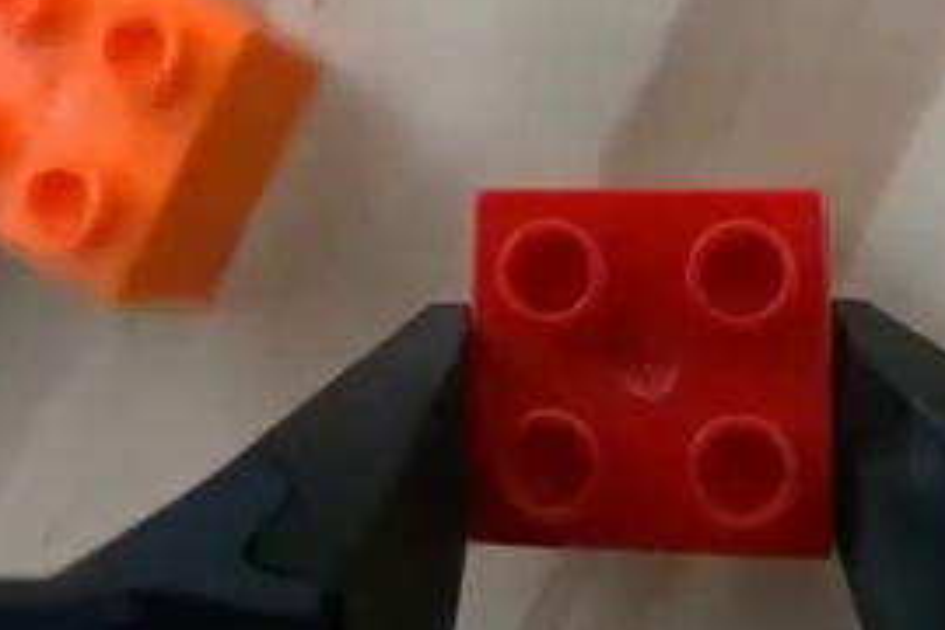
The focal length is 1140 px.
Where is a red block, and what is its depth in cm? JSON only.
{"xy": [649, 288], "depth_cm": 9.5}
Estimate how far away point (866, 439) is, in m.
0.089
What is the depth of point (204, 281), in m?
0.123
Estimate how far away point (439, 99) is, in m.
0.124
